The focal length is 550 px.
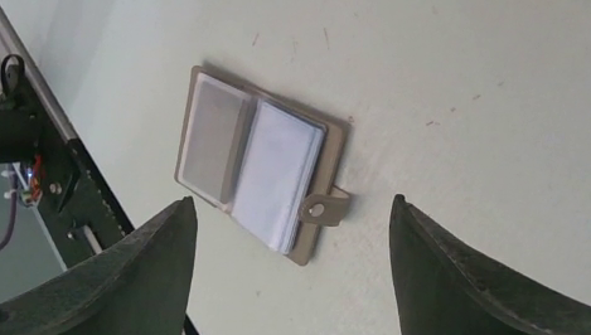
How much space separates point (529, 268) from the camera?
29.1 cm

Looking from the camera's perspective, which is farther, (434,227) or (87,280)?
(434,227)

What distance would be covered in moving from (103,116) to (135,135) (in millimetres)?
58

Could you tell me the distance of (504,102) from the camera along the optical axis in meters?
0.291

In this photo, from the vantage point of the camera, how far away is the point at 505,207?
0.972 ft

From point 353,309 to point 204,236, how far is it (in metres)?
0.155

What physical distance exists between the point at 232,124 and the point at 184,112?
64 millimetres

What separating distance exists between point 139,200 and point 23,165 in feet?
0.668

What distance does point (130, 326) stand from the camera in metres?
0.089

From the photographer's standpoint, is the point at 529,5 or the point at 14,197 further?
the point at 14,197

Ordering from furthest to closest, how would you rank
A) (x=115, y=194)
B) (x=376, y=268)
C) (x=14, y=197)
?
(x=14, y=197) → (x=115, y=194) → (x=376, y=268)

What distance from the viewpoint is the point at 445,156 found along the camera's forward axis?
0.316 metres

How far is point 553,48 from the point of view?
0.273 meters

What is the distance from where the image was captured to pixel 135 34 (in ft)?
1.663

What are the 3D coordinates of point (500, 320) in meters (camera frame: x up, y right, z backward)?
(-0.020, 0.027, -0.073)

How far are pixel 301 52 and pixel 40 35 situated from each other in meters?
0.400

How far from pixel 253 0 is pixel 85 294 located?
1.157ft

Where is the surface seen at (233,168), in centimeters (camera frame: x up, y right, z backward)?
(0.0, -4.7, -41.7)

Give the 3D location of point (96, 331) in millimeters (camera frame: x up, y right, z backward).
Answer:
(-22, -27, -75)

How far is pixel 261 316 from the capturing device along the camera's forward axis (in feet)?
1.402

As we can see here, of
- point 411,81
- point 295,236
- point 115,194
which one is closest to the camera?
point 411,81

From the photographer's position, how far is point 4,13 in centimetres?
69.0

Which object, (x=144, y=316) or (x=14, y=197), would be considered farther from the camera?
(x=14, y=197)
